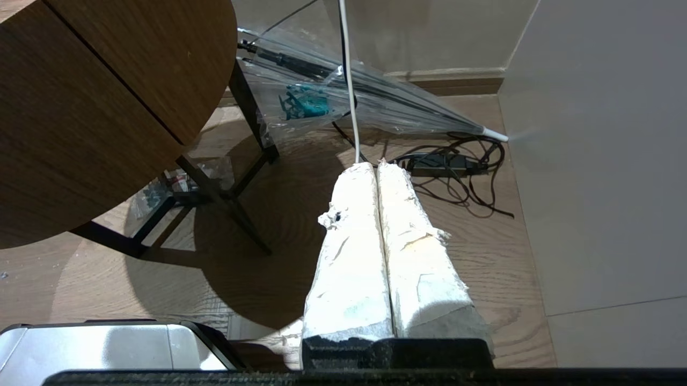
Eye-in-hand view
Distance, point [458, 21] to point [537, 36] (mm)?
As the crow flies, point [458, 21] to point [537, 36] is 145mm.
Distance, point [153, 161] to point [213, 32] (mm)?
As the crow flies, point [153, 161] to point [213, 32] is 125mm.
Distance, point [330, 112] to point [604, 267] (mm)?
As the crow flies, point [330, 112] to point [604, 267] is 514mm.
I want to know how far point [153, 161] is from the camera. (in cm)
In camera coordinates, point [153, 161] has a depth of 29.1cm.
